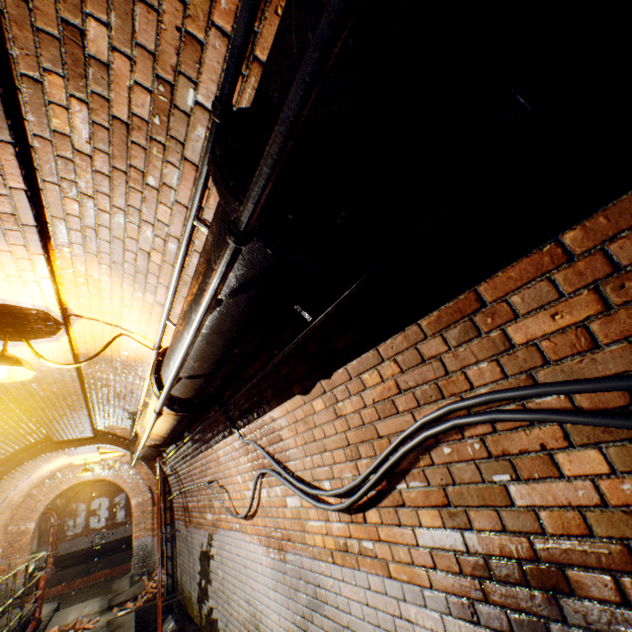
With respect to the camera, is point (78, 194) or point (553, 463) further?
point (78, 194)

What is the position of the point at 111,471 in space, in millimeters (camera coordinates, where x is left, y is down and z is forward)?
(8465, 6425, 13055)

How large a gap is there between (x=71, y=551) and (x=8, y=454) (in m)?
22.0

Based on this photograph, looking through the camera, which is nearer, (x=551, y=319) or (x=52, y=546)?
(x=551, y=319)

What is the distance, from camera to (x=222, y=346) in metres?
1.55

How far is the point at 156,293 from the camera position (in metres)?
2.77

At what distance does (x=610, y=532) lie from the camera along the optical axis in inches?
39.9

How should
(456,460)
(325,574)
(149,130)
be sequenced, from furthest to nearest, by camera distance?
(325,574) > (149,130) > (456,460)

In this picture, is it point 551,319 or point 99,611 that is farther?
point 99,611

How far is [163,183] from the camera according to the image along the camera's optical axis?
1853mm

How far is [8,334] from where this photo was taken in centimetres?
293

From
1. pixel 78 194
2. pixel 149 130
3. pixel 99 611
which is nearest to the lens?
pixel 149 130

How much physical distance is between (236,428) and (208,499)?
2678mm

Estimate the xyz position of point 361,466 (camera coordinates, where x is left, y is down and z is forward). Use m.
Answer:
(-0.29, 0.95, 2.00)

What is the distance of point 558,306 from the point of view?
42.1 inches

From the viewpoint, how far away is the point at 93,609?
10891 millimetres

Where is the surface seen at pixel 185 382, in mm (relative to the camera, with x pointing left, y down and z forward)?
(852, 434, 2057)

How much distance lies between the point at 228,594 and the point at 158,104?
5.70 metres

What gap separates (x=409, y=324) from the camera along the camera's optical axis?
1534mm

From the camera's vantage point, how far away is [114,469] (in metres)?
13.0

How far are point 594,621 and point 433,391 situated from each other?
883 mm

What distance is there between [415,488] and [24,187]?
2.76 m

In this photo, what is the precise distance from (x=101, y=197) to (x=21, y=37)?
0.80 m
